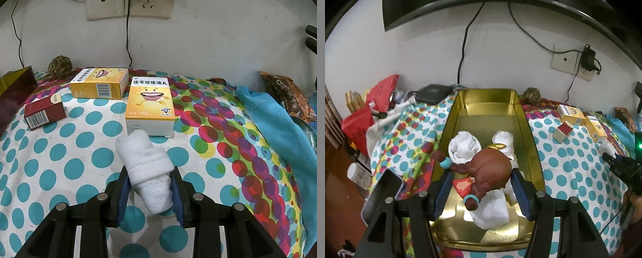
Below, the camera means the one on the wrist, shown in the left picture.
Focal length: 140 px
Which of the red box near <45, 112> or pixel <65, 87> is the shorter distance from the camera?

The red box near <45, 112>.

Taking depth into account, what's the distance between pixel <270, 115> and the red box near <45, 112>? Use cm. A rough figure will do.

32 cm.

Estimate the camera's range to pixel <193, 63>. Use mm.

256 mm.

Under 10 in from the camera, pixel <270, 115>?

Yes.

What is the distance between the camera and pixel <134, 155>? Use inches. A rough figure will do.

4 in.

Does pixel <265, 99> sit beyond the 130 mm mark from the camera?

Yes.

